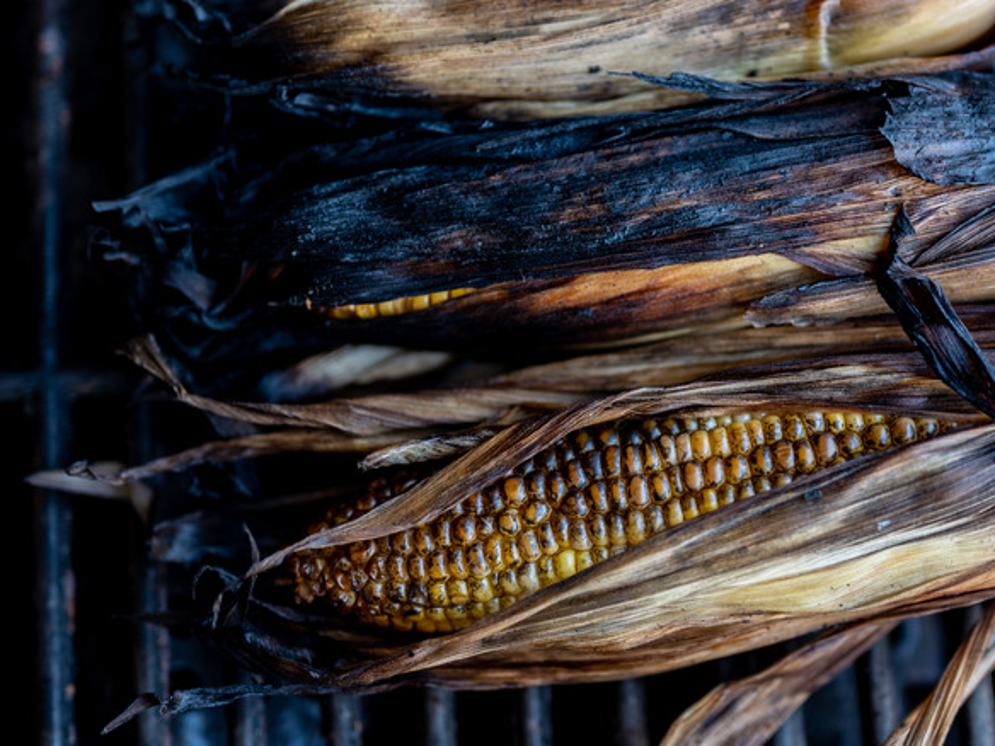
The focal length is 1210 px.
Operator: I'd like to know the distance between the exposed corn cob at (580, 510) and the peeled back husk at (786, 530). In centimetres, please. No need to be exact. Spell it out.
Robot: Five centimetres
